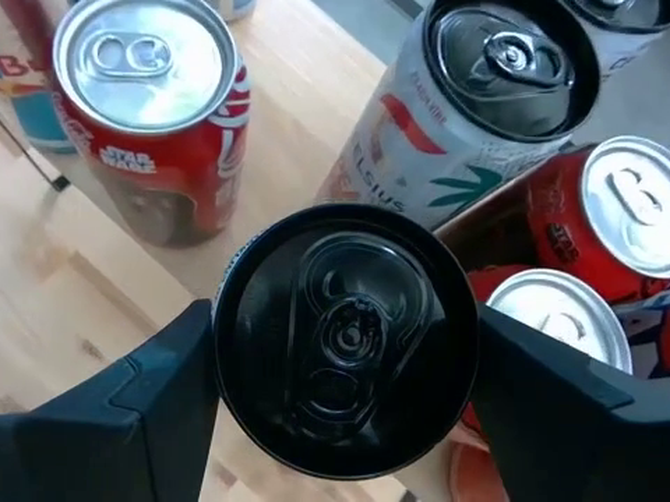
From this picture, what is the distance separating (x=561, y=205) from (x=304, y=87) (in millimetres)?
182

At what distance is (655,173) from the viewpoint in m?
0.175

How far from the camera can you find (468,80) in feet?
0.409

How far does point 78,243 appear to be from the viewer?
36.8 cm

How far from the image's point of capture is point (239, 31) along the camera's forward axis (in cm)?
29.0

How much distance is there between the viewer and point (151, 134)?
132 millimetres

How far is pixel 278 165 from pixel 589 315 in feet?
0.601

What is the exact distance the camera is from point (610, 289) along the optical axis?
0.167 m

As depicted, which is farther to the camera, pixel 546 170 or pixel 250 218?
pixel 250 218

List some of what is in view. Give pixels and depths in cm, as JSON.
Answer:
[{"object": "black lid", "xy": [478, 103], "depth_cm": 12.4}]

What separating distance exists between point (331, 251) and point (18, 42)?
0.153 meters

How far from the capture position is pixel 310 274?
0.318ft

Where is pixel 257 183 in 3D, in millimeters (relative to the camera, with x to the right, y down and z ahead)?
(-46, -40, 266)

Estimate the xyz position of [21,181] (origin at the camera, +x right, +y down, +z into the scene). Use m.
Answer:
(-0.268, -0.059, 0.369)

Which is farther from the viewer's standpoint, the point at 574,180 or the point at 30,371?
the point at 30,371

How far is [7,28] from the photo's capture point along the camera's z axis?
0.153 meters

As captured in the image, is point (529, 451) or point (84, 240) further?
point (84, 240)

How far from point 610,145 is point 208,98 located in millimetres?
147
